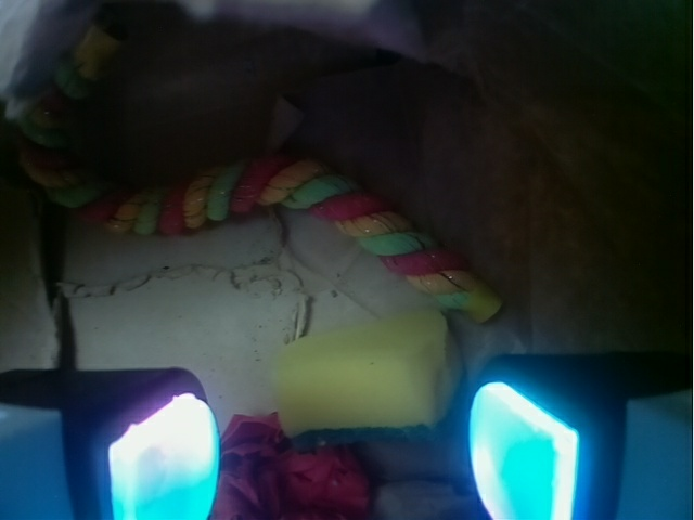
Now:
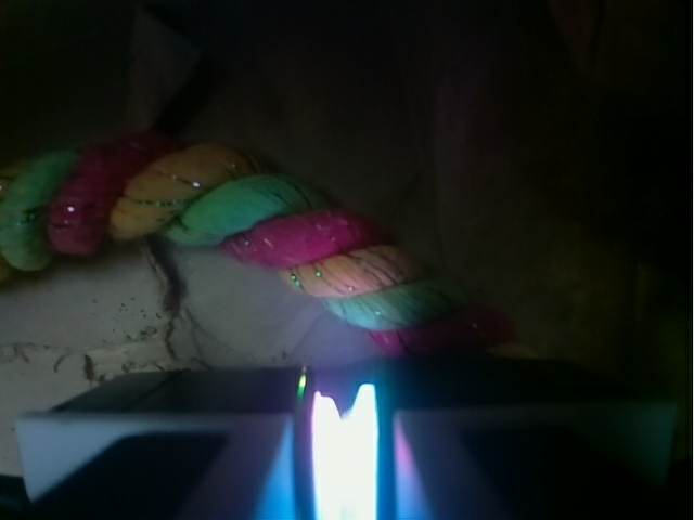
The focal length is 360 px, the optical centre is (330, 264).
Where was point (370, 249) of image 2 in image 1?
[380, 213]
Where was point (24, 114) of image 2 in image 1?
[206, 144]
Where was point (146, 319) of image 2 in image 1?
[265, 252]
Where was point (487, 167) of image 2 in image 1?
[449, 173]
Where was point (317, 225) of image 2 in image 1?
[354, 200]
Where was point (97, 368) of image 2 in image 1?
[236, 279]
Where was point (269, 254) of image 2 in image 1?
[331, 213]
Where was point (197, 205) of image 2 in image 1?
[300, 189]
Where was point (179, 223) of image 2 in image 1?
[291, 198]
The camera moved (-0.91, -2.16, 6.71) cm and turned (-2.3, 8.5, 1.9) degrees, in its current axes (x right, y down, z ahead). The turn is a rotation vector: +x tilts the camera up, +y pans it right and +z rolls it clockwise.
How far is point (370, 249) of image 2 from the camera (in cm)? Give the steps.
Match in image 1: (380, 213)
Lens distortion: small
Without the rotation = (380, 213) rotated by (2.3, -8.5, -1.9) degrees = (324, 198)
Parallax in y = 198 − 249 = -51 px
Pixels from centre = 198 − 264 = -66 px
Depth = (focal length × move down − pixels from centre × move ahead) / parallax = (360 × (-2.16) − (-66) × 6.71) / (-51) = (-777.6 − (-442.86)) / (-51) = -334.74 / (-51) = 6.6 cm
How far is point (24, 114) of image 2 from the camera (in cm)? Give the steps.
Match in image 1: (206, 144)
Lens distortion: too large to triangulate
Estimated depth ≈ 7.0 cm
